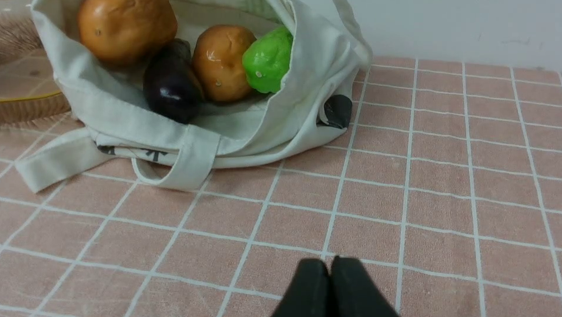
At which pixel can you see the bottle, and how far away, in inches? Bottle not found.
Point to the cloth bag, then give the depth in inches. x=301, y=73, 15.5 inches
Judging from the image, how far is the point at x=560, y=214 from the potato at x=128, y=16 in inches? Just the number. 13.7
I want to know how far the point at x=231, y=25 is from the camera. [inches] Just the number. 18.8
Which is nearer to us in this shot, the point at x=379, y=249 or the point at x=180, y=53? point at x=379, y=249
